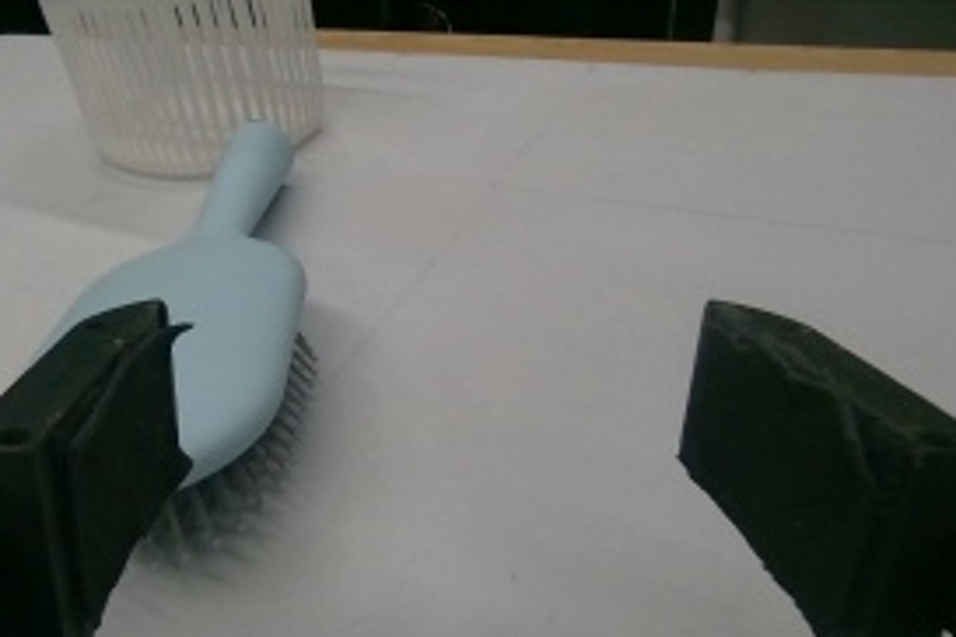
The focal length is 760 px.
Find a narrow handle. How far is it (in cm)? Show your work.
Pixel: (253, 162)
Opposite edges: (219, 172), (270, 195)
Span in the image = sqrt((270 - 219)^2 + (195 - 172)^2) = 56 px
Real span ≈ 2.3 cm
Depth = focal length * real span / span in the image = 760 * 2.3 / 56 = 31.2 cm
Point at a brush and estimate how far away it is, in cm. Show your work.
Pixel: (225, 278)
Opposite edges: (136, 260), (301, 418)
Span in the image = sqrt((301 - 136)^2 + (418 - 260)^2) = 228 px
Real span ≈ 7.0 cm
Depth = focal length * real span / span in the image = 760 * 7.0 / 228 = 23.3 cm
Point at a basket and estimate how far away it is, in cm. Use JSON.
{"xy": [176, 12], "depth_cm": 30.8}
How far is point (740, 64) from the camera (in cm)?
42.5
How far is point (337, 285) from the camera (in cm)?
27.8
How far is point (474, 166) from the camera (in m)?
0.337
